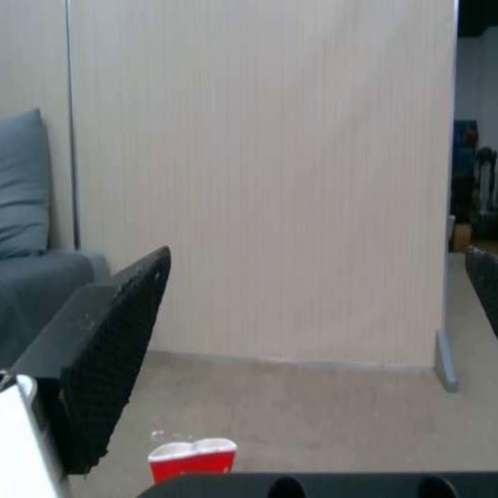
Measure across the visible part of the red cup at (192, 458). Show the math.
True span ≈ 14.0 cm
Edges: (150, 465), (235, 451)
Apparent span = √((235 − 150)² + (465 − 451)²) = 86 px
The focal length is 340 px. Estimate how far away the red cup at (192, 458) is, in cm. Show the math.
Distance = focal length × true span ÷ apparent span = 340 × 14.0 ÷ 86 = 55.3 cm
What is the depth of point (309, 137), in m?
1.136
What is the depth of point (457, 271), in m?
2.852
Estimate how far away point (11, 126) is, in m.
1.123
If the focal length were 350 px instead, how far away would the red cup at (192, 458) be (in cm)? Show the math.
Distance = focal length × true span ÷ apparent span = 350 × 14.0 ÷ 86 = 57.0 cm
